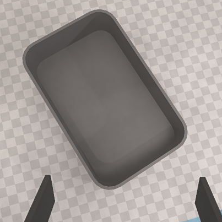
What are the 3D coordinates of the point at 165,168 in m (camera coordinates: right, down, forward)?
(0.087, 0.092, 0.374)

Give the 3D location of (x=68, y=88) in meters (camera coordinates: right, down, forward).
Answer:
(-0.068, -0.037, 0.393)

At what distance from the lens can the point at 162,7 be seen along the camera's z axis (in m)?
0.42

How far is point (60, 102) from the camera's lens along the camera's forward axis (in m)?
0.39

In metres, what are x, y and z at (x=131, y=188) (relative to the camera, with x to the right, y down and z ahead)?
(0.032, 0.121, 0.368)

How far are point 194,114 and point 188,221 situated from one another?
994 mm

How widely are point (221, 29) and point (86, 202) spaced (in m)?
0.37

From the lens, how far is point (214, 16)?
42.1 cm

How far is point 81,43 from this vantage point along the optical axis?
1.334ft

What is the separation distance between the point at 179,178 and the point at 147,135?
83 mm

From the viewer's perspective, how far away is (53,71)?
1.305 feet

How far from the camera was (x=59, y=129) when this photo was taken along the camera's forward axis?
38.4 cm

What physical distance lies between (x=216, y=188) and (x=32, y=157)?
29.4 centimetres

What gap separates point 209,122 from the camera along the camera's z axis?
1.269ft

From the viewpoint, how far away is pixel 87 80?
15.57 inches

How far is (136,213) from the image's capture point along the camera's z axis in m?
0.36
